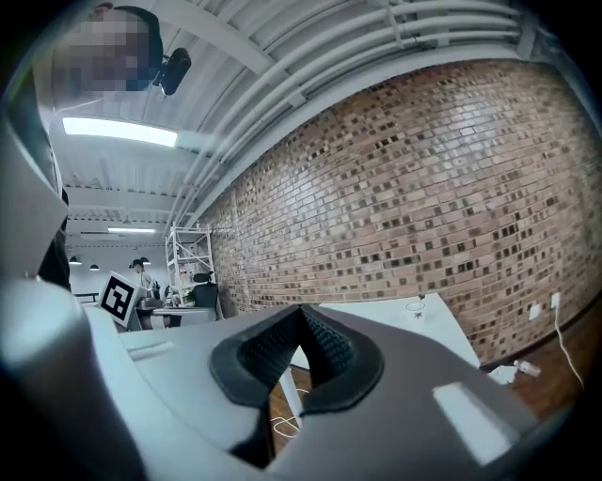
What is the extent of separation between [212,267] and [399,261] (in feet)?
8.22

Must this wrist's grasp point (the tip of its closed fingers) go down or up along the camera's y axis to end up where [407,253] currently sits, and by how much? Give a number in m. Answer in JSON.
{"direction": "down", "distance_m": 0.047}

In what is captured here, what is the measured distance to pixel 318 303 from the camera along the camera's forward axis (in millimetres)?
1065

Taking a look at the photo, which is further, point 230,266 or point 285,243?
point 230,266

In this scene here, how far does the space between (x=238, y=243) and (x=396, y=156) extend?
70.94 inches

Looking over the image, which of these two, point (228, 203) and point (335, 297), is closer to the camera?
point (335, 297)

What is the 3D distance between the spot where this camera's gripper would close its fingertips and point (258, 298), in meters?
1.58

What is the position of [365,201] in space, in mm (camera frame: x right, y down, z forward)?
(423, -232, 877)

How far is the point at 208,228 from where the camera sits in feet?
7.24

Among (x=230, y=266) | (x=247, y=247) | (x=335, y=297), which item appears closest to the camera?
(x=335, y=297)

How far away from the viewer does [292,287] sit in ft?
3.98

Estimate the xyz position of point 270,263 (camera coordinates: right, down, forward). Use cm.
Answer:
(-30.5, 26.6, 136.4)

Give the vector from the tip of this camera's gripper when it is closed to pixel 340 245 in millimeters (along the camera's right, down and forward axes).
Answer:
(284, 11, 866)

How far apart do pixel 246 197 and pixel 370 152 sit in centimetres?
136.9

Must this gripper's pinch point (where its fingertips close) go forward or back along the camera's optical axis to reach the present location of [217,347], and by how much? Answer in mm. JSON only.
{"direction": "back", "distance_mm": 57}

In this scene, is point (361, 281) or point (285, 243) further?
point (285, 243)

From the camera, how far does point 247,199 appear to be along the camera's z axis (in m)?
1.59

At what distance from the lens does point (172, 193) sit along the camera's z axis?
8.211ft

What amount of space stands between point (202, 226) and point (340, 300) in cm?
275.2

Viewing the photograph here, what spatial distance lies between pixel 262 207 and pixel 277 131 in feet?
2.84

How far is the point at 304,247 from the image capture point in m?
1.15

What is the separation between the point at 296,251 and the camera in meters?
1.19

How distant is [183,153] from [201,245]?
1.73 meters

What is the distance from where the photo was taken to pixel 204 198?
2485 millimetres

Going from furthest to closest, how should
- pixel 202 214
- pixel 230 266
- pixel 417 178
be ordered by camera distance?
1. pixel 202 214
2. pixel 230 266
3. pixel 417 178

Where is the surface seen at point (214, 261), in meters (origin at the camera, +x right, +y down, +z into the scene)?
(-1.431, 0.417, 2.120)

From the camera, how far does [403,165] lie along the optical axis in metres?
0.73
